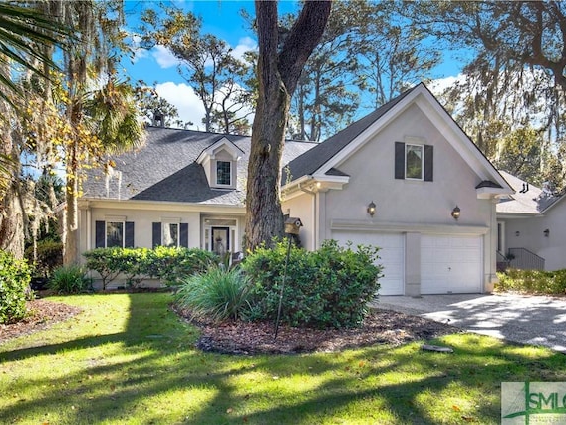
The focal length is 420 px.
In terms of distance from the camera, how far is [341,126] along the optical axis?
3015 centimetres

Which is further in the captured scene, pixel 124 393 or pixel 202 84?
pixel 202 84

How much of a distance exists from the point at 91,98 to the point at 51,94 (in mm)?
4425

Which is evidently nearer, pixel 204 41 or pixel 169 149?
pixel 169 149

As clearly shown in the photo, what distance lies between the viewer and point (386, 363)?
528 centimetres

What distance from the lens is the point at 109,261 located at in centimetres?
1375

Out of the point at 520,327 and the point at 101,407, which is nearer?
the point at 101,407

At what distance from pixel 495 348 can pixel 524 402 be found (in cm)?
217

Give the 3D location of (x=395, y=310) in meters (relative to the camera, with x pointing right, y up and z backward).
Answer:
(2.60, -2.27, -9.67)

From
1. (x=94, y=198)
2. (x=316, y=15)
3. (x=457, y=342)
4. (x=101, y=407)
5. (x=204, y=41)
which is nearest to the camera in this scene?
(x=101, y=407)

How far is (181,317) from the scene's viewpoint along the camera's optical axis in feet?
27.5

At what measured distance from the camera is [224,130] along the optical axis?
2886 centimetres

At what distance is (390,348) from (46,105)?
25.5ft

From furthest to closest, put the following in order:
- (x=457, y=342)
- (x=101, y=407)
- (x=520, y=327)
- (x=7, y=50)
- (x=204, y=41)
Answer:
(x=204, y=41) > (x=520, y=327) > (x=457, y=342) > (x=101, y=407) > (x=7, y=50)

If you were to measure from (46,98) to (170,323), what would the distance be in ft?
17.2

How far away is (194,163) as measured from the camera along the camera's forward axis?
709 inches

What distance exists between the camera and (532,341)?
22.0ft

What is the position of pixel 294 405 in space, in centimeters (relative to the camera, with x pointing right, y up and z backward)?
(11, -182, -394)

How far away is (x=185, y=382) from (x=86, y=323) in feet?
14.1

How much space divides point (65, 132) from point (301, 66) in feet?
17.9

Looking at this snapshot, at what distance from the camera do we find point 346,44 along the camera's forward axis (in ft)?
83.3

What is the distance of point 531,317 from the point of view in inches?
361

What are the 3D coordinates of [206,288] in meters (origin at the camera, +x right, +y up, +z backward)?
(-1.46, -1.46, -8.03)
